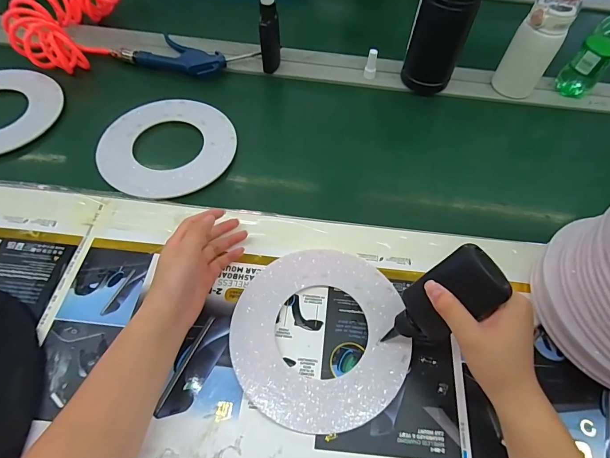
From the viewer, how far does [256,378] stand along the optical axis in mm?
370

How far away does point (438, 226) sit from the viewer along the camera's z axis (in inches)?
21.39

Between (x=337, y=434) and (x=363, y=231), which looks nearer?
(x=337, y=434)

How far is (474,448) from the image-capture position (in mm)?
341

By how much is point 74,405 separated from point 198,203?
0.275 m

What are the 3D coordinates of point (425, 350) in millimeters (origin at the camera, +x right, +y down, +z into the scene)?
(133, 133, 386)

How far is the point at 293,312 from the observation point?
0.413 m

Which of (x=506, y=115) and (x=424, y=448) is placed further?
(x=506, y=115)

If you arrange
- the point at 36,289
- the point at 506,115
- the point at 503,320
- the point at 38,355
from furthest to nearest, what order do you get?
the point at 506,115
the point at 36,289
the point at 38,355
the point at 503,320

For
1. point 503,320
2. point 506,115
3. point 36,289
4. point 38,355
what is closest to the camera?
point 503,320

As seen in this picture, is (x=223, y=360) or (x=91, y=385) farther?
(x=223, y=360)

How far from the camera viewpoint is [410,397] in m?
0.366

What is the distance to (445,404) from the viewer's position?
36.3 centimetres

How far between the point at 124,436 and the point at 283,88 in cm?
55.7

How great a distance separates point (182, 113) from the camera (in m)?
0.583

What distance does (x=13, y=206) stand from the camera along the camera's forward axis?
1.609 ft

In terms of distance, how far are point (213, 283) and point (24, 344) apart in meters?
0.192

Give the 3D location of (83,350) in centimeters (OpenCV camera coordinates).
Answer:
(-23.4, 12.8, 39.3)

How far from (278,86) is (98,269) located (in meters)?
0.419

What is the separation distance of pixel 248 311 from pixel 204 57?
0.471 metres

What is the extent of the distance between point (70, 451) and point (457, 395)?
350mm

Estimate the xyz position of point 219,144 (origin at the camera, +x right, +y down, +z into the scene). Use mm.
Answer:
(-128, -129, 547)

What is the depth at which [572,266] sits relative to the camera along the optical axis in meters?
0.358
